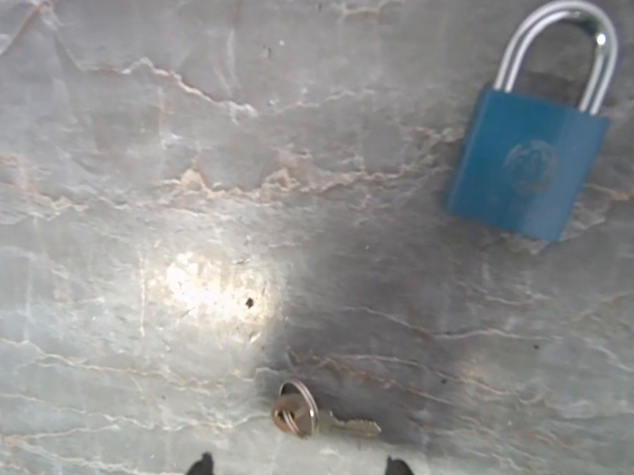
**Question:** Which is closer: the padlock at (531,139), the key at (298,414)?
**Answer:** padlock

